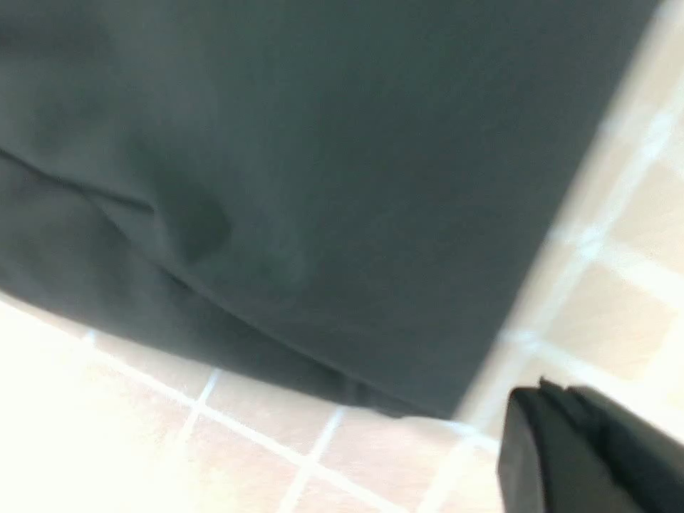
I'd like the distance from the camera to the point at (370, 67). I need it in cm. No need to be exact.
The point at (370, 67) sits about 22 centimetres away.
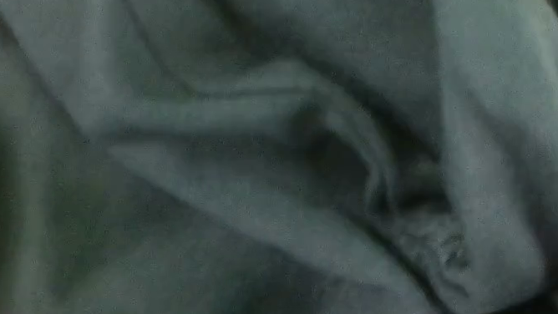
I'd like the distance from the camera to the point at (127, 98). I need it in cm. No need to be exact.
The point at (127, 98) sits about 12 centimetres away.
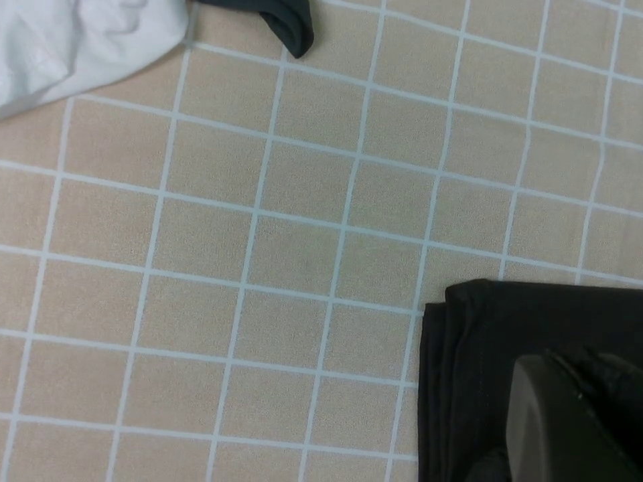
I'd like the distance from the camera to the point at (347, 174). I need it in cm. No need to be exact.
The point at (347, 174) sits about 32 centimetres away.
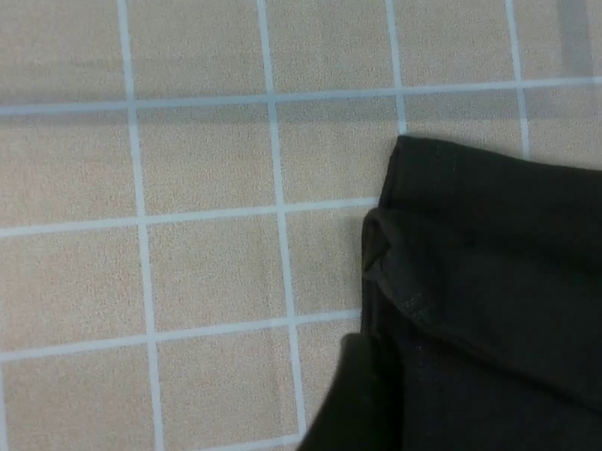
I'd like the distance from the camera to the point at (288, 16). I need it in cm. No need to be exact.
The point at (288, 16) sits about 23 centimetres away.
